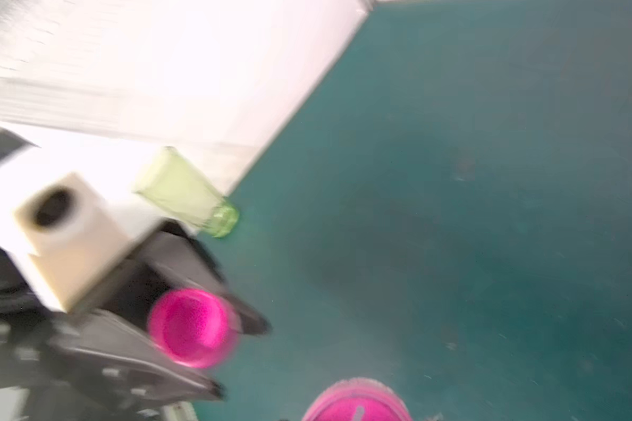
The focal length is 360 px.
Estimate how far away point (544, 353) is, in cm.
28.4
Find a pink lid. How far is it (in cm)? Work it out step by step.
Location: (192, 321)
Edge pixels: (153, 305), (232, 348)
Apparent span = sqrt((232 - 153)^2 + (348 - 305)^2) = 90 px
Physical span: about 4.3 cm
Depth = focal length * physical span / apparent span = 360 * 4.3 / 90 = 17.2 cm
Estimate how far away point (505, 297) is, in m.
0.322
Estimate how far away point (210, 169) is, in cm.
69.1
